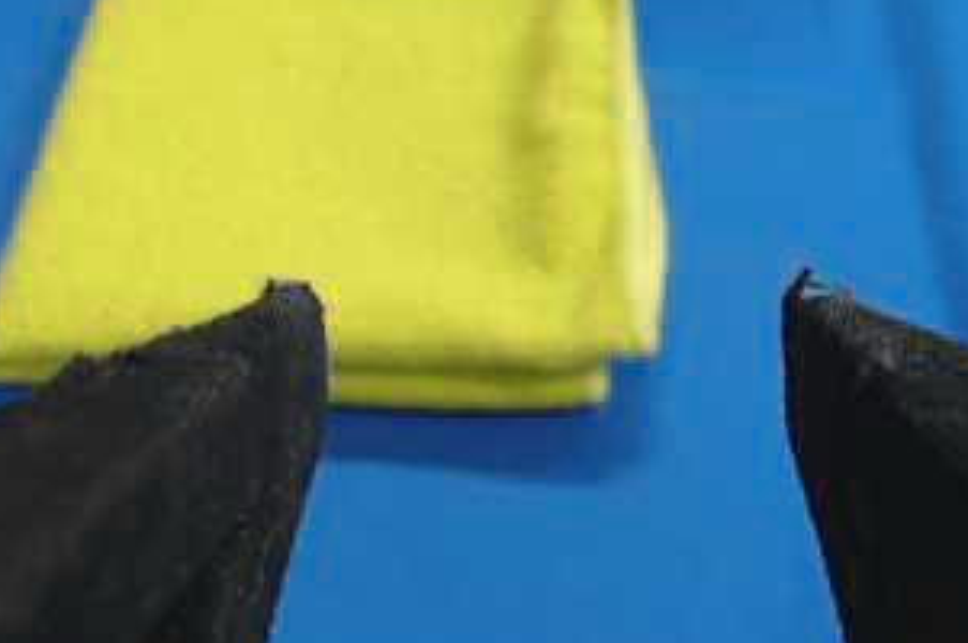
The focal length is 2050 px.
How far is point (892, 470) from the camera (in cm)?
12.4
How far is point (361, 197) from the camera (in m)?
0.481
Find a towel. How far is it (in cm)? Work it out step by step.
Pixel: (339, 184)
Edge pixels: (40, 149), (651, 149)
Size in pixels = 651 − 40 = 611 px
Actual size ≈ 14.7 cm
Distance from the camera = focal length × actual size ÷ size in pixels = 2050 × 14.7 ÷ 611 = 49.3 cm
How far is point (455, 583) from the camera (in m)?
0.425
